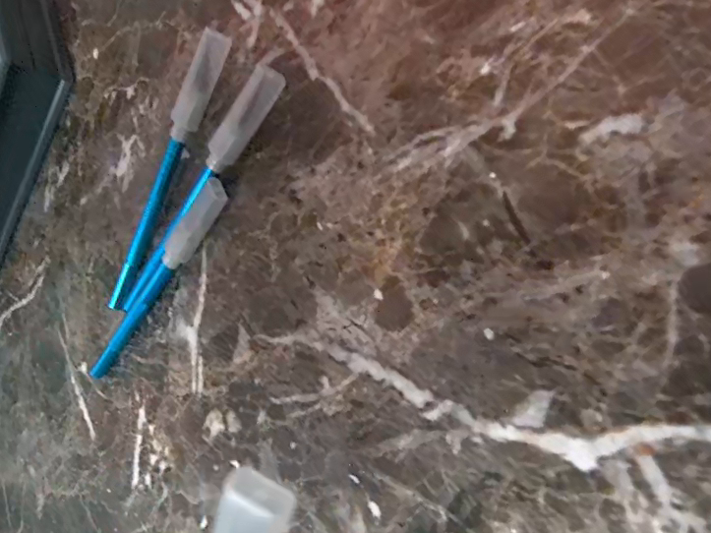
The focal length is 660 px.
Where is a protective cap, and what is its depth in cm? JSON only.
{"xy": [252, 106], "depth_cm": 26.1}
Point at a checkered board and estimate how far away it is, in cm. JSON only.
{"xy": [10, 73], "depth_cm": 39.7}
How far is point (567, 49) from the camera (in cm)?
17.2
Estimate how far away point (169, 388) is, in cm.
31.3
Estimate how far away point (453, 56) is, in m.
0.20
